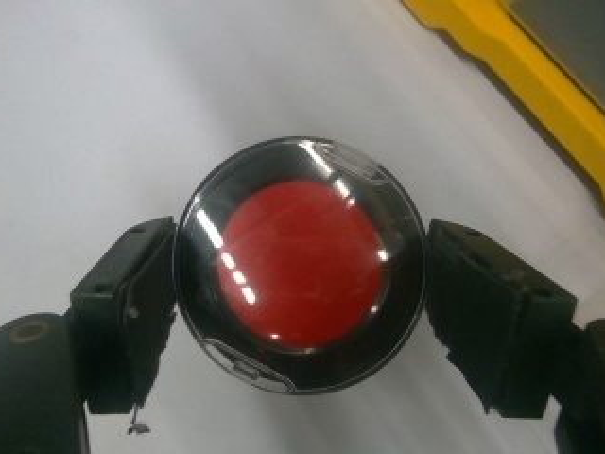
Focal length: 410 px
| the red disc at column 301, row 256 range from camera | 3.3 in |
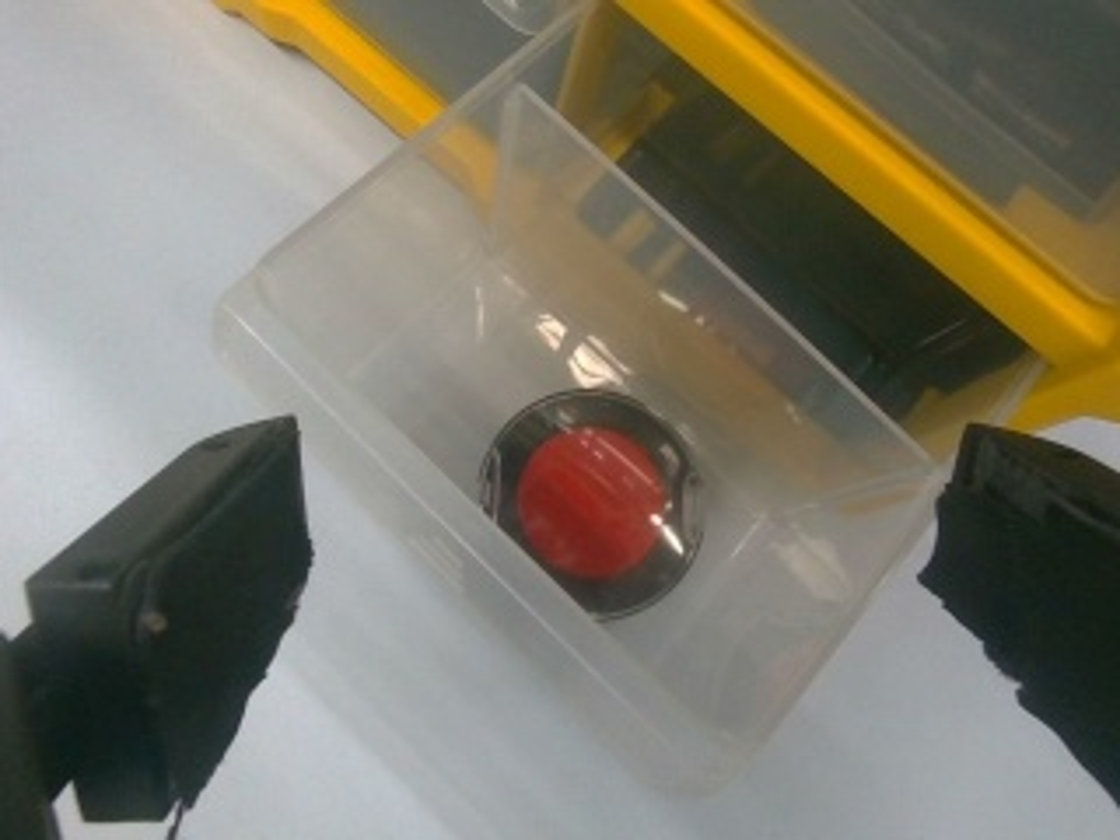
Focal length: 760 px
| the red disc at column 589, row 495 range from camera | 7.9 in |
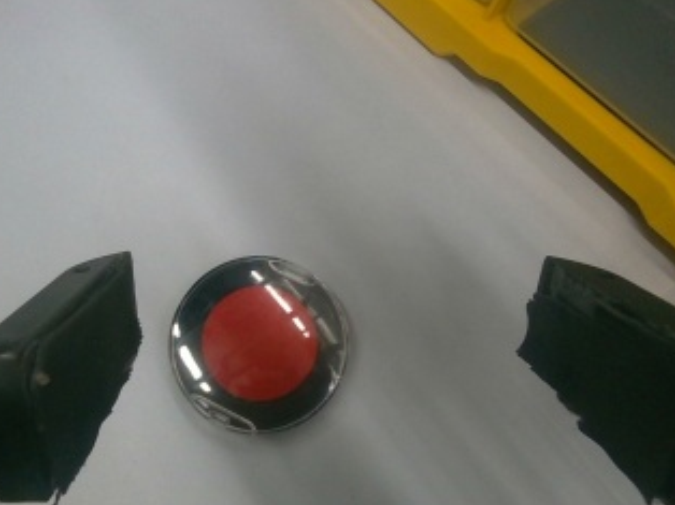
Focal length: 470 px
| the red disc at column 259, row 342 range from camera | 6.4 in |
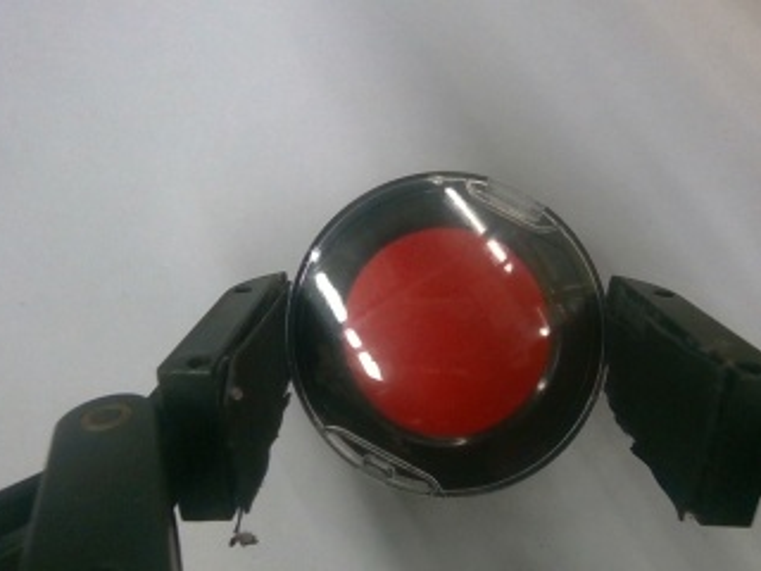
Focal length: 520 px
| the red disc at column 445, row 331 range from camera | 3.3 in |
